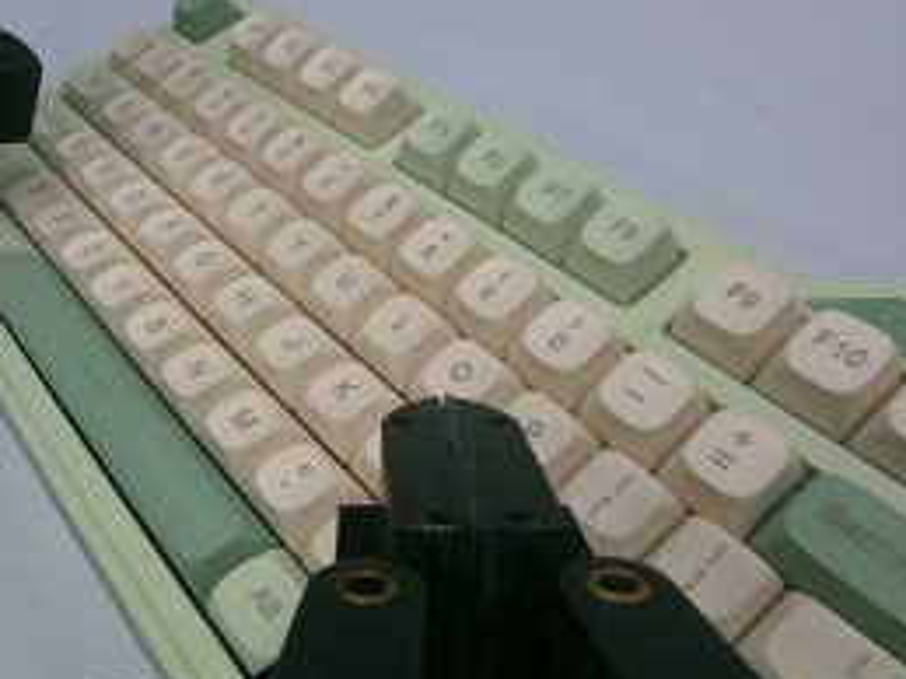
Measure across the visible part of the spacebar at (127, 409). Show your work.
Physical size ≈ 1.7 cm
Edges: (87, 440), (151, 392)
Size in pixels = sqrt((151 - 87)^2 + (440 - 392)^2) = 80 px
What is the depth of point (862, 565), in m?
0.11
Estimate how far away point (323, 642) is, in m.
0.06
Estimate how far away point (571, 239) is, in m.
0.16
